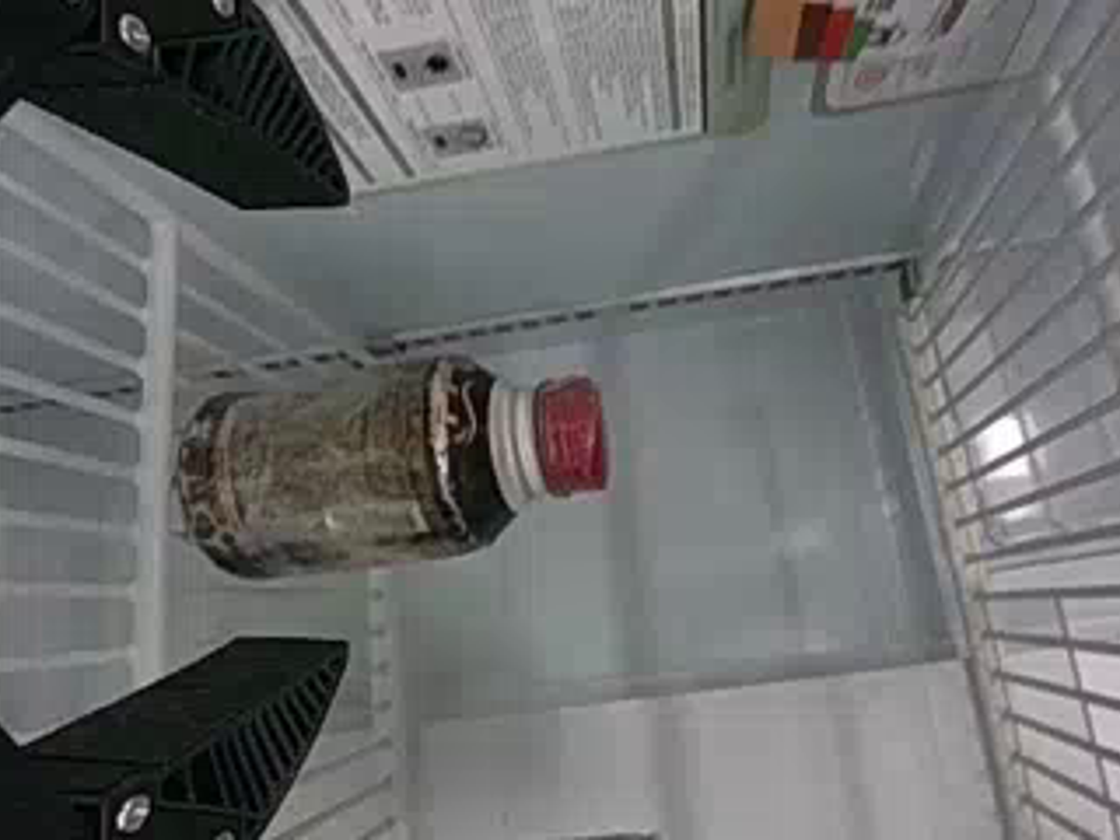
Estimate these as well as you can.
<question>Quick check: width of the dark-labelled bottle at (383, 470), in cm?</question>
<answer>about 6.1 cm</answer>
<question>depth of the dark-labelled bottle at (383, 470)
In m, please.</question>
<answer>about 0.222 m</answer>
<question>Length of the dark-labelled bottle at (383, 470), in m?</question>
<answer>about 0.128 m</answer>
